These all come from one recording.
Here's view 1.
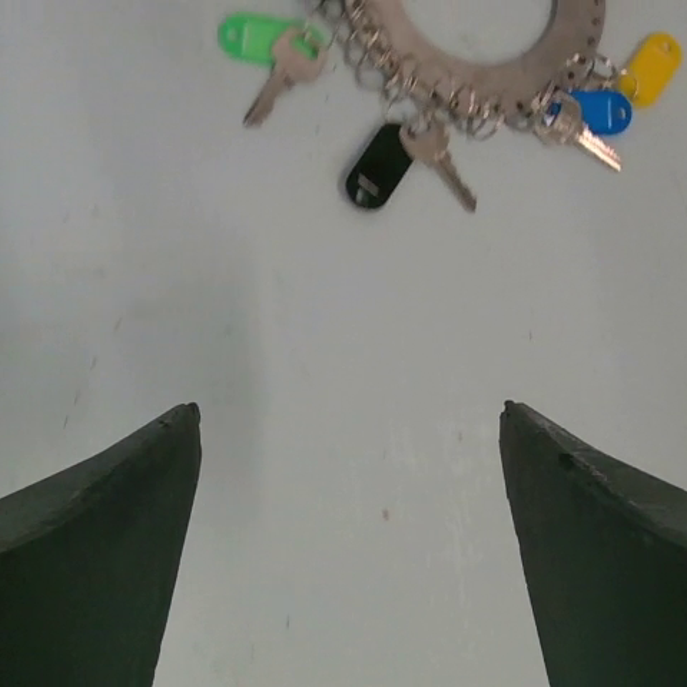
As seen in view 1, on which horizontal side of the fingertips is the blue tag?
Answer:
Right
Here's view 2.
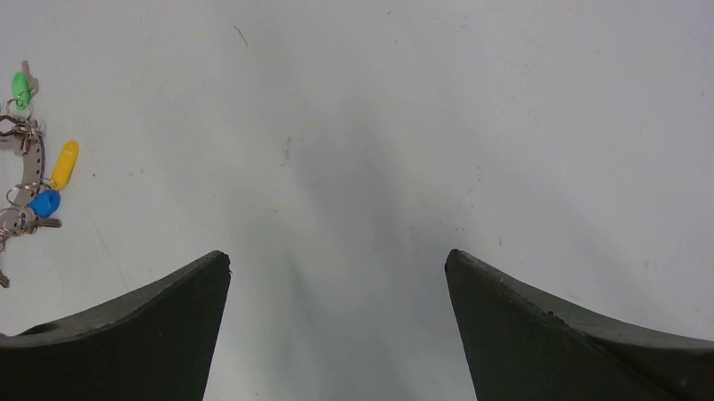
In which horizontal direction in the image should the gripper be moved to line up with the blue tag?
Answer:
Left
